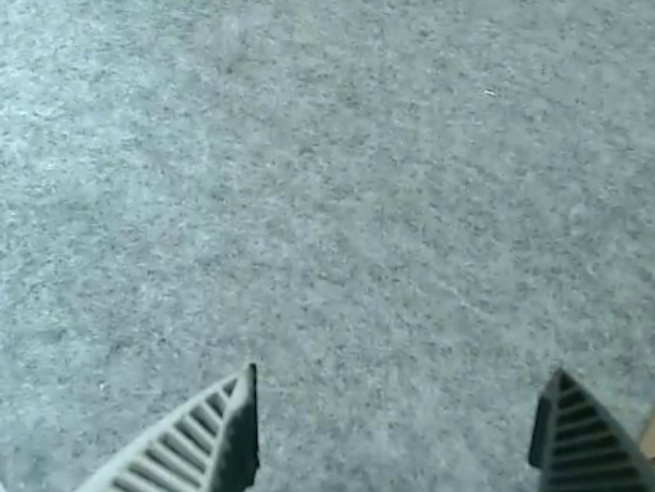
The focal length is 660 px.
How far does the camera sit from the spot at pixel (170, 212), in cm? Roughly 22.7 centimeters
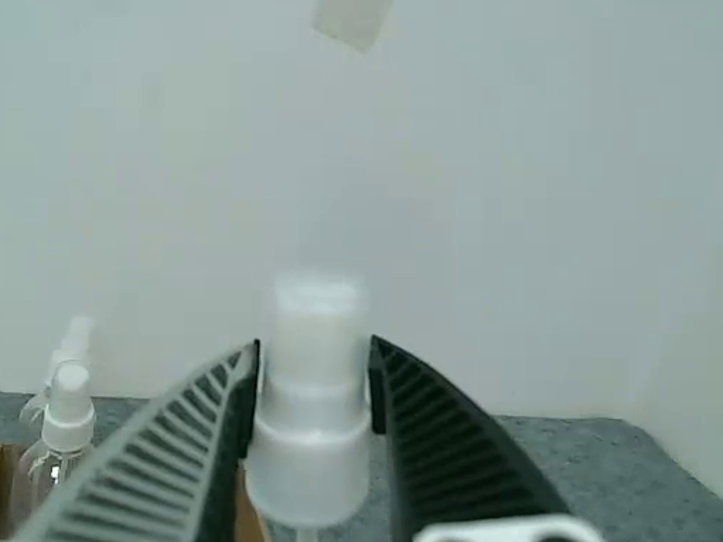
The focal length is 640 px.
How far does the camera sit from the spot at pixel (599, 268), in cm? Roughly 77.3 centimeters
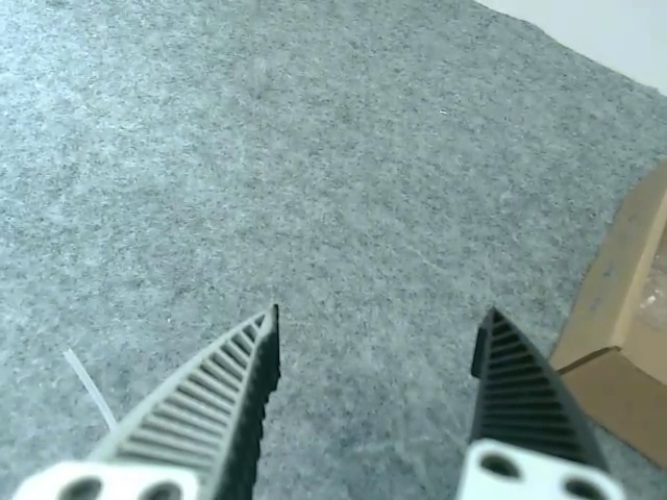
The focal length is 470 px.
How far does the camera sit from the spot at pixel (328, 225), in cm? Roughly 22.7 centimeters
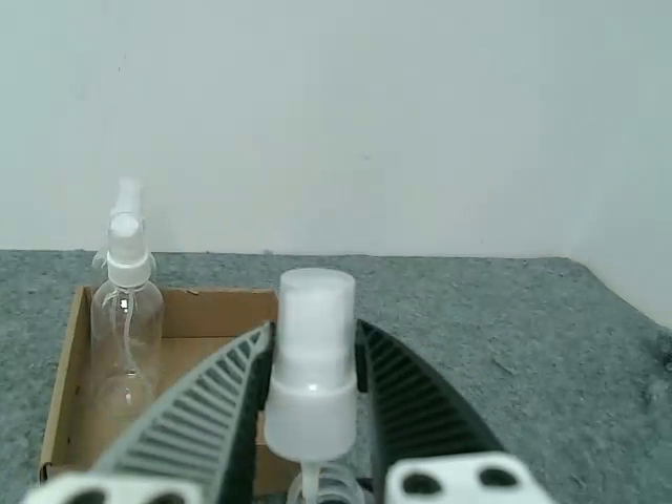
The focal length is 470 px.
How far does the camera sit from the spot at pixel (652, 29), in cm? Roughly 62.5 centimeters
